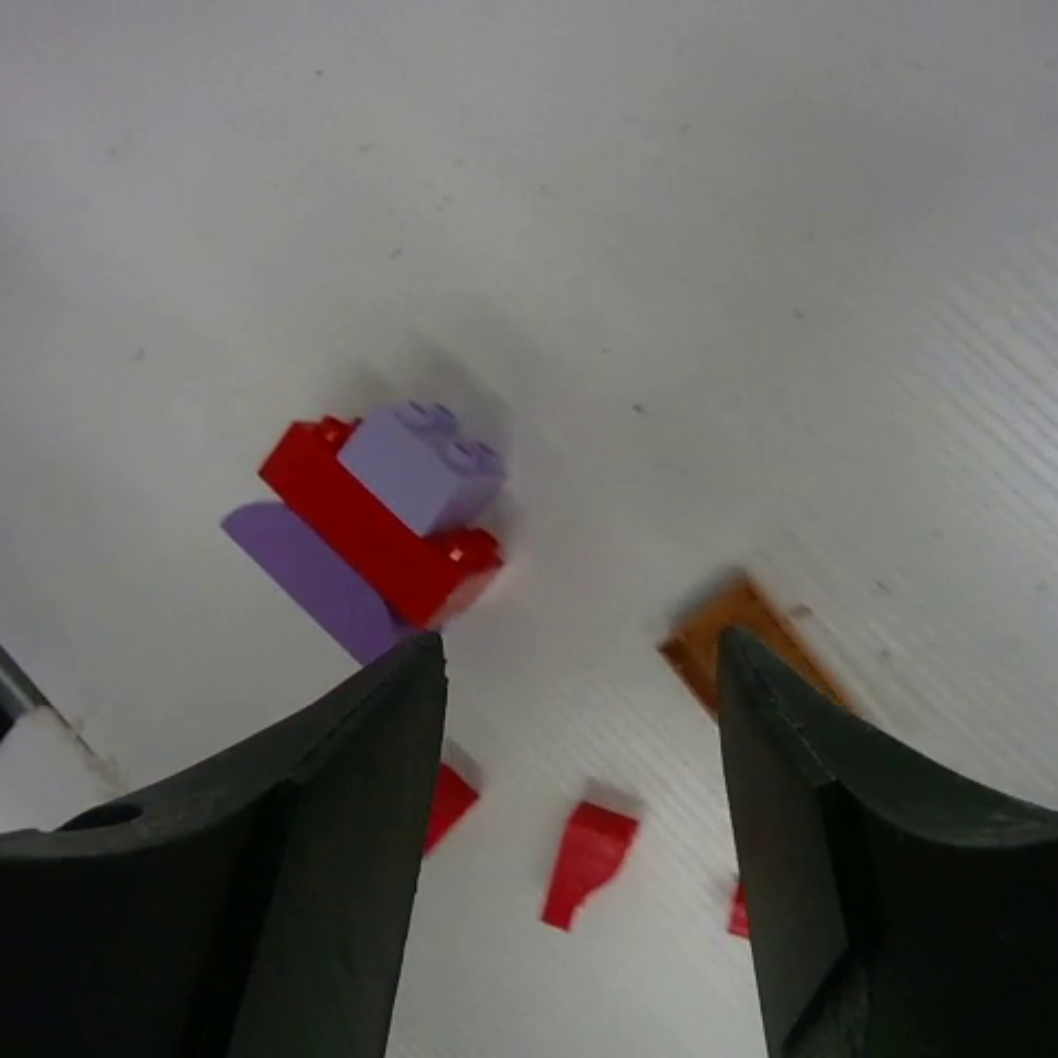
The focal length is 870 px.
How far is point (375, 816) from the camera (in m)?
0.10
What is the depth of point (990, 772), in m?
0.23
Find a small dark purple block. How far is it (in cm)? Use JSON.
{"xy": [276, 538], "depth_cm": 23.6}
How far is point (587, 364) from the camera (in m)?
0.24
